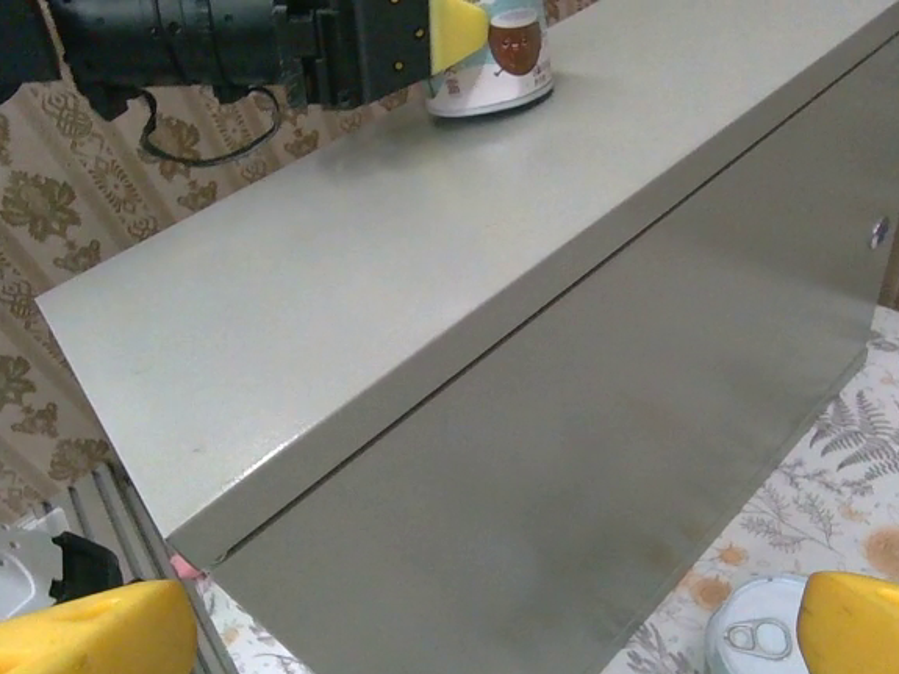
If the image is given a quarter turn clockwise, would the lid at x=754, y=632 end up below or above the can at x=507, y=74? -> below
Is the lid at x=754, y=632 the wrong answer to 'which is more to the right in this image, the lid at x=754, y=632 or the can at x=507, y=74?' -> no
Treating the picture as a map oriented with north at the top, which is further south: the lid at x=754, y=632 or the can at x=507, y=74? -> the lid
